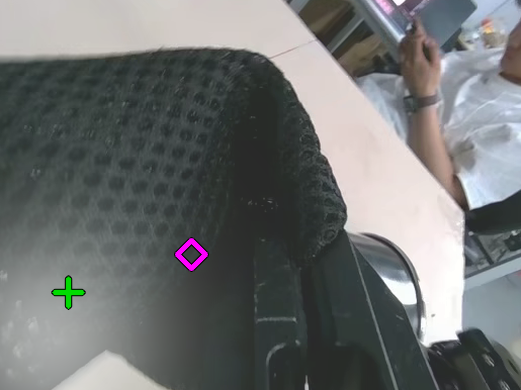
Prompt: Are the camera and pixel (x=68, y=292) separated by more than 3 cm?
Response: Yep

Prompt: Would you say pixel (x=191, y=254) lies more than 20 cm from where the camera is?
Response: Nope

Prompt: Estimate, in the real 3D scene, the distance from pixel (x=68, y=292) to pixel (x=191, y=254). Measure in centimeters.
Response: 2.2

